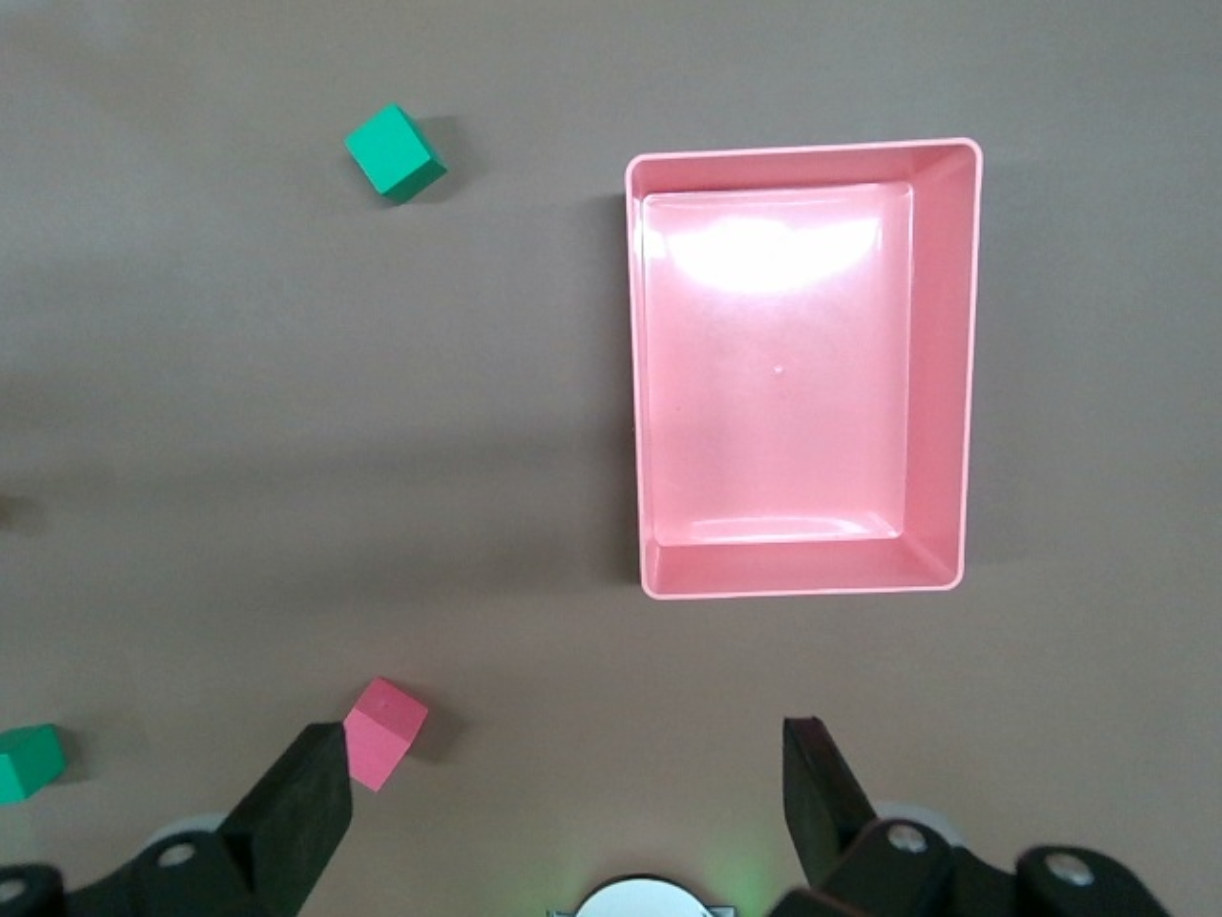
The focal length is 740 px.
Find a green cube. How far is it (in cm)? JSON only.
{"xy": [392, 151], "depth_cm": 55.0}
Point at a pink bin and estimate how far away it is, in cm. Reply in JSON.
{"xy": [936, 363], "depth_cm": 56.6}
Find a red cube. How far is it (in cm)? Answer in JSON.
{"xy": [384, 730], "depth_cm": 64.2}
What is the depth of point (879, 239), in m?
0.594
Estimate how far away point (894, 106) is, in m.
0.574
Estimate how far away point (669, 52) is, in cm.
57.4
